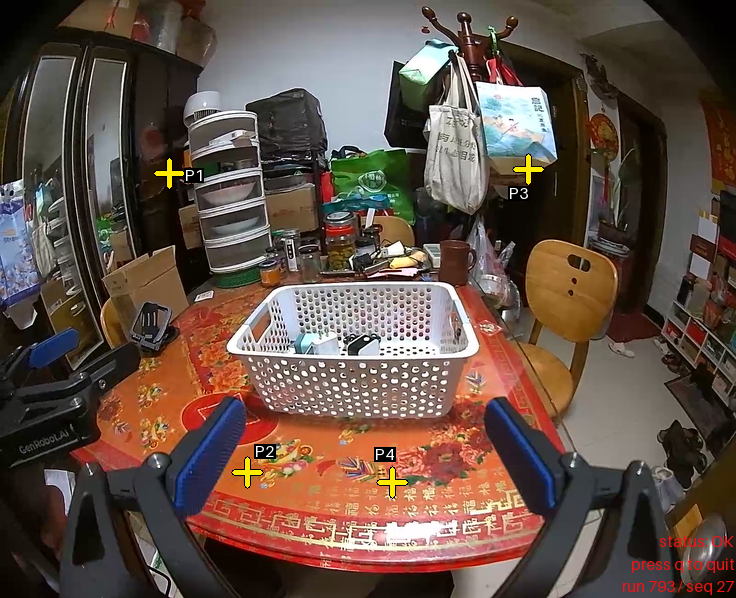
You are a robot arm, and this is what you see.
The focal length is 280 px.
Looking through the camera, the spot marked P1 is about one hundred ten centimetres away.
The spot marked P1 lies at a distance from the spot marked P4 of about one hundred sixty-five centimetres.
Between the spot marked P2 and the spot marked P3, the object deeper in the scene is the spot marked P3.
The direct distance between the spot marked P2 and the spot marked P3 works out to one hundred thirteen centimetres.
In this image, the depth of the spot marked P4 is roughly twenty-nine centimetres.
